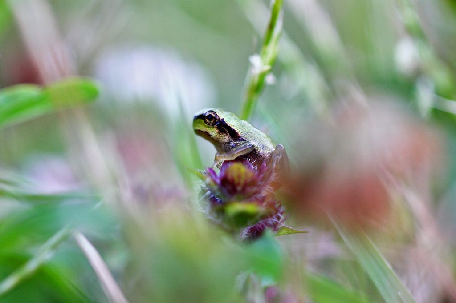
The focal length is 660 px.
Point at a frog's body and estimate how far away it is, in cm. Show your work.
Location: (238, 139)
Edges: (193, 117), (287, 164)
Size in pixels = √((287 - 193)² + (164 - 117)²) = 105 px
True size ≈ 1.8 cm
Depth = focal length · true size / size in pixels = 660 · 1.8 / 105 = 11.3 cm
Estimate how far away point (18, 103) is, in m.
0.114
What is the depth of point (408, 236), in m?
0.115
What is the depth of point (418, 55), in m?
0.140
